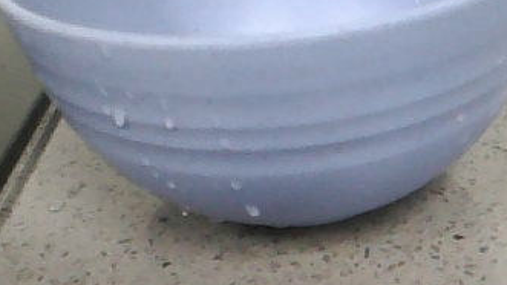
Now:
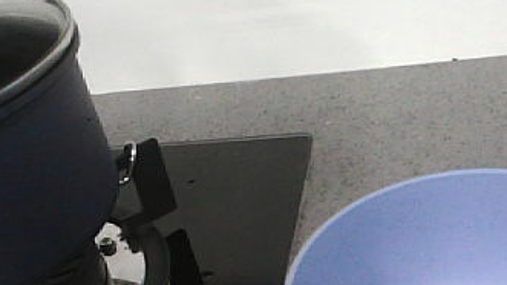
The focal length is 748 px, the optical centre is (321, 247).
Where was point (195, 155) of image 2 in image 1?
out of view
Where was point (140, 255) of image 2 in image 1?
out of view
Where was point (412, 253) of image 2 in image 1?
out of view
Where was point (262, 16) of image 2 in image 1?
out of view
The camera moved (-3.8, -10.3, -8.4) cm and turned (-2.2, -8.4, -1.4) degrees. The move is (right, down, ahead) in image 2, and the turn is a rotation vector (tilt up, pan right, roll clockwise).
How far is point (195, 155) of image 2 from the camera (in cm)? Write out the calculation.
In image 1: out of view, so can't triangulate
Depth by eye: about 52.4 cm
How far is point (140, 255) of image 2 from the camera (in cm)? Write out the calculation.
In image 1: out of view, so can't triangulate
Depth by eye: about 42.8 cm
